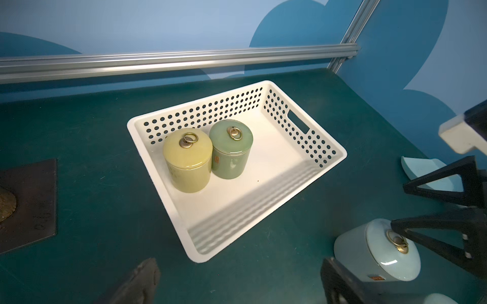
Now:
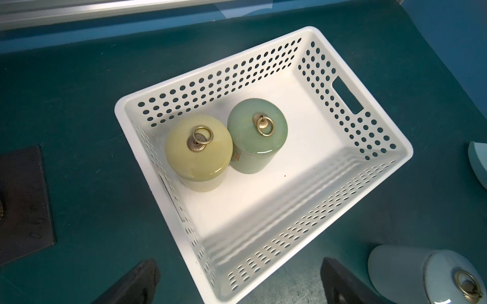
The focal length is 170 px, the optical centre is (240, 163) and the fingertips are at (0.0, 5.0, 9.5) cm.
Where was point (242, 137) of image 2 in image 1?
[219, 141]
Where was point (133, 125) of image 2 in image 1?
[140, 136]
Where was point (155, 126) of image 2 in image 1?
[154, 143]
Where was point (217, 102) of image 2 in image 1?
[203, 129]
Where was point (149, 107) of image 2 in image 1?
[151, 127]
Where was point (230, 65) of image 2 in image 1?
[212, 101]
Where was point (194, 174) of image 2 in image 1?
[184, 164]
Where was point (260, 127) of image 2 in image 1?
[232, 134]
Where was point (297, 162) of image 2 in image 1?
[267, 171]
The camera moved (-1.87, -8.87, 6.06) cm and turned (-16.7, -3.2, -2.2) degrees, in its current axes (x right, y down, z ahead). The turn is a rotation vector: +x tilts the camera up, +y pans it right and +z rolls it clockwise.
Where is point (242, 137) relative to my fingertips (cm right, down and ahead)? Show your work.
Match in image 1: (219, 141)
Lens distortion: small
Without the rotation = (219, 141) rotated by (16.7, 3.2, 2.2) degrees = (229, 87)
Shift in y = 87 - 137 = -50 px
Pixels from centre = 87 - 163 = -76 px
Depth = (focal length * move down - pixels from centre * move ahead) / shift = (170 * (-8.87) - (-76) * 6.06) / (-50) = (-1507.9 - (-460.56)) / (-50) = -1047.34 / (-50) = 20.9 cm
Right of the camera = (x - centre x) * depth / focal length = (242 - 240) * 20.9 / 170 = 0.2 cm
Down from the camera = (y - centre y) * depth / focal length = (137 - 163) * 20.9 / 170 = -3.2 cm
From the fingertips = (right, down, depth) - fingertips = (0.2, -3.2, 20.9) - (0.0, 5.0, 9.5) = (0.2, -8.2, 11.4) cm
Is that point where the fingertips would close? no
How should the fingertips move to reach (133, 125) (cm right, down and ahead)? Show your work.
Match in image 1: (140, 136)
Lens distortion: small
Without the rotation = (140, 136) rotated by (16.7, 3.2, 2.2) degrees = (146, 79)
Shift in y = 79 - 125 = -46 px
Pixels from centre = 79 - 163 = -84 px
Depth = (focal length * move down - pixels from centre * move ahead) / shift = (170 * (-8.87) - (-84) * 6.06) / (-46) = (-1507.9 - (-509.04)) / (-46) = -998.86 / (-46) = 21.7 cm
Right of the camera ~ -13.6 cm
Down from the camera ~ -4.7 cm
From the fingertips = (right, down, depth) - fingertips = (-13.6, -4.7, 21.7) - (0.0, 5.0, 9.5) = (-13.6, -9.7, 12.2) cm
Is that point where the fingertips would close? no
